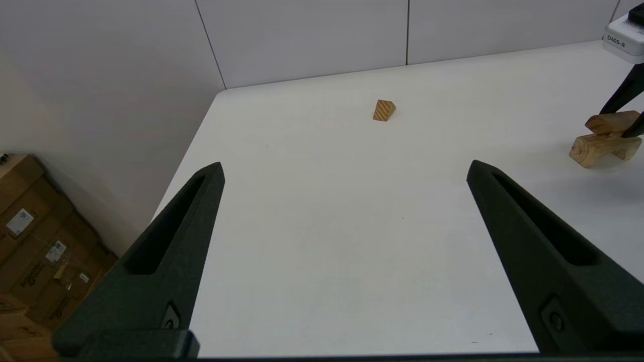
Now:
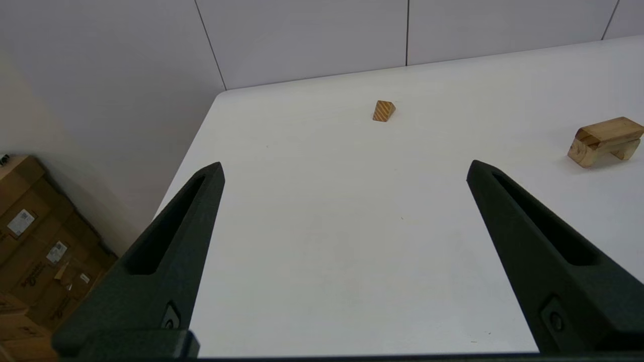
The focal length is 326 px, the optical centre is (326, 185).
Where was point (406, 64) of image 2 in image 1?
[407, 63]
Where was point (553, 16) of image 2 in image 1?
[554, 15]
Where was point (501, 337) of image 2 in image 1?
[502, 338]
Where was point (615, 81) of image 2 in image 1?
[616, 81]
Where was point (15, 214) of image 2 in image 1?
[14, 213]
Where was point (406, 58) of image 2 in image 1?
[406, 57]
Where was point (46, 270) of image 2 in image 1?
[45, 270]
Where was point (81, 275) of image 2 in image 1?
[81, 275]
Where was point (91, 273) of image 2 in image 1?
[91, 272]
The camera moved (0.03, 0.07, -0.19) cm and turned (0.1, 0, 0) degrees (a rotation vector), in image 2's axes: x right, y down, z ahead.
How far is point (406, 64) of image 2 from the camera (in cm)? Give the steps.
Match in image 1: (407, 63)
Lens distortion: small
Corrected for the turn = (407, 63) rotated by (-0.1, 0, 0) degrees = (407, 64)
Parallax in x = 407 - 406 = 1 px, too small to triangulate
Estimated depth ≈ 69.9 cm
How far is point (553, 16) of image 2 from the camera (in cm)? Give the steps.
Match in image 1: (554, 15)
Lens distortion: small
Corrected for the turn = (554, 15) rotated by (-0.1, 0, 0) degrees = (554, 16)
Parallax in x = 554 - 553 = 1 px, too small to triangulate
Estimated depth ≈ 63.7 cm
